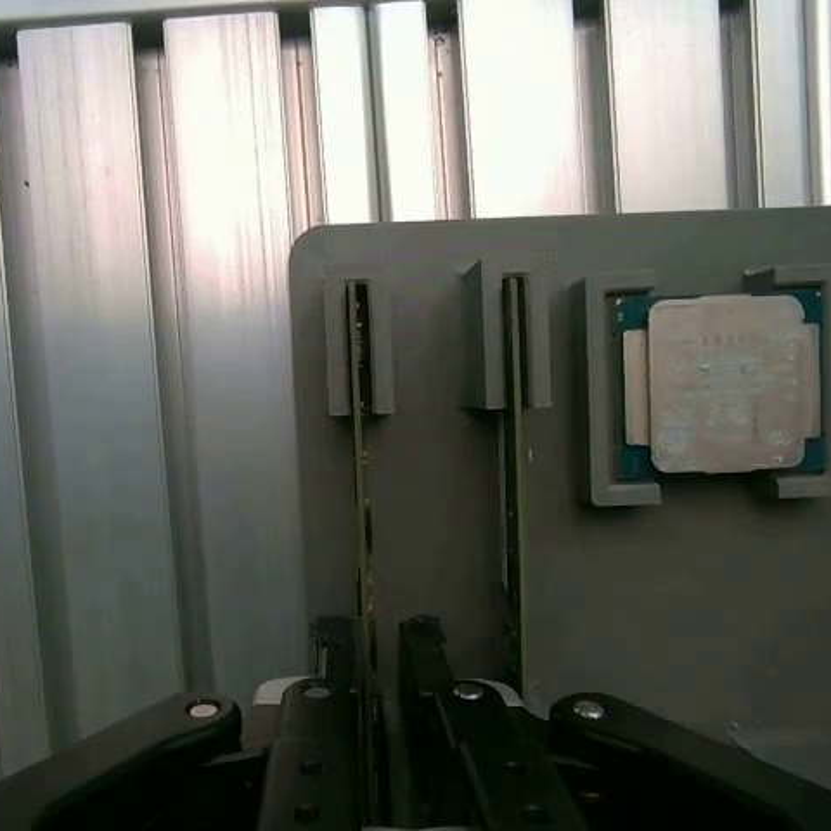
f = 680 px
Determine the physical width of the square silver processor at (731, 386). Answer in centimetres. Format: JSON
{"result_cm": 4.3}
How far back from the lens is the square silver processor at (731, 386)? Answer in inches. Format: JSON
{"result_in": 6.5}
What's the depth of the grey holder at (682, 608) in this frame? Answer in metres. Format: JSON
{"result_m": 0.182}
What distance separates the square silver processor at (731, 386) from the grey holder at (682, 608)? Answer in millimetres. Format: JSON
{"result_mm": 61}
